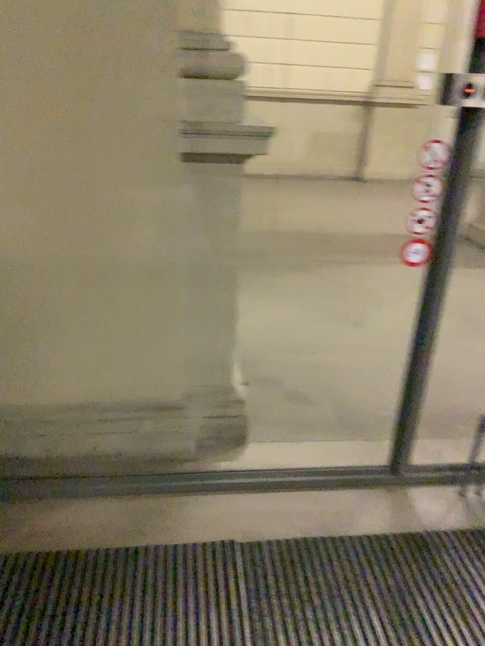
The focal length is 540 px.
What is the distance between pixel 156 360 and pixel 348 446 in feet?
3.11

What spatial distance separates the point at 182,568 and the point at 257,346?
1.68 metres

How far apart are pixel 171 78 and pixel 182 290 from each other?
75cm

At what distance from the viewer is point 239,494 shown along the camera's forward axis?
2.04 m

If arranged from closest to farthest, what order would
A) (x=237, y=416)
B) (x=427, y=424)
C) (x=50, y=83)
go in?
(x=50, y=83)
(x=237, y=416)
(x=427, y=424)

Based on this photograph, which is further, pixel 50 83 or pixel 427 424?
pixel 427 424

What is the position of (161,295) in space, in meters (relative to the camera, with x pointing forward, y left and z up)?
(2.04, 0.30, 0.08)

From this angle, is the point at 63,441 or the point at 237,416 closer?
the point at 63,441

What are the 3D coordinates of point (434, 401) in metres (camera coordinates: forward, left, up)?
(2.74, -0.99, -0.44)

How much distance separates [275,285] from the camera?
425 centimetres

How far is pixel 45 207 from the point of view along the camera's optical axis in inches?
72.8

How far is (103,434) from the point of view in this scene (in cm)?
219

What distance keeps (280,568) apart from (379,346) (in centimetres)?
184

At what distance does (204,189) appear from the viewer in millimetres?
1951

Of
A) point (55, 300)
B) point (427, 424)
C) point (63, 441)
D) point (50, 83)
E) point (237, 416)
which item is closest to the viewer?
point (50, 83)

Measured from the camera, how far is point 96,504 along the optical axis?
1967mm

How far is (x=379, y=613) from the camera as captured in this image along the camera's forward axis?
5.31 ft

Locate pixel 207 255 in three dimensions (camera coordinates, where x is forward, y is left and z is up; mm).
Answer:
(2061, 132, 235)

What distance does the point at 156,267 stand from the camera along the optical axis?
199 cm

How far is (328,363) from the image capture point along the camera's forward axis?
3.09 meters

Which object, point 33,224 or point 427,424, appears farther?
point 427,424

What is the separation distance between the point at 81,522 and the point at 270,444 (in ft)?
2.81

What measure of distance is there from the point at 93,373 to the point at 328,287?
2.52m
